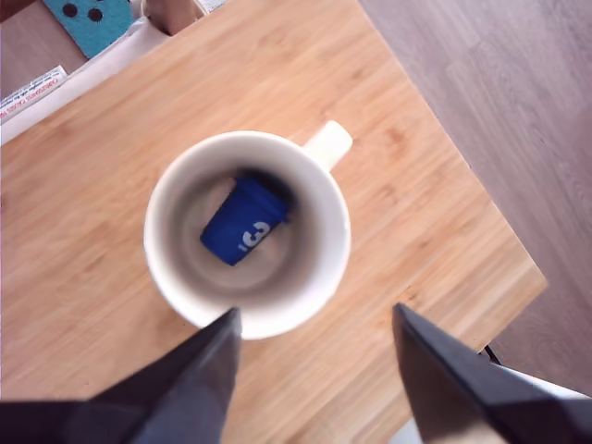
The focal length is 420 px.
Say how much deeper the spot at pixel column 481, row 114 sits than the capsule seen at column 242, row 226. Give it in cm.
100.6 cm
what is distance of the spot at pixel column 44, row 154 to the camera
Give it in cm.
22.7 cm
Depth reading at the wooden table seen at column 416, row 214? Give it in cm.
28.4 cm
